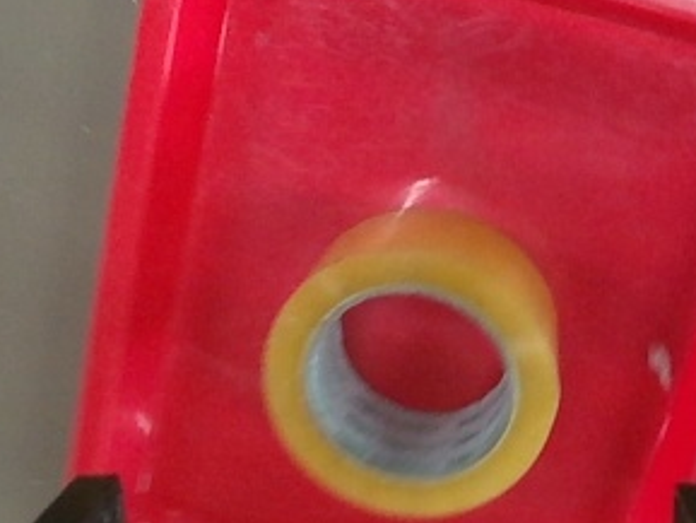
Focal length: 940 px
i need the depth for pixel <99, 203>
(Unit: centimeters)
41.7 centimeters
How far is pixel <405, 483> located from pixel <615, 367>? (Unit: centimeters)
10.0 centimeters
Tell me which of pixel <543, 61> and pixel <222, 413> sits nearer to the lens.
pixel <543, 61>
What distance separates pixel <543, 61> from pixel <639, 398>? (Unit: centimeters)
15.0 centimeters
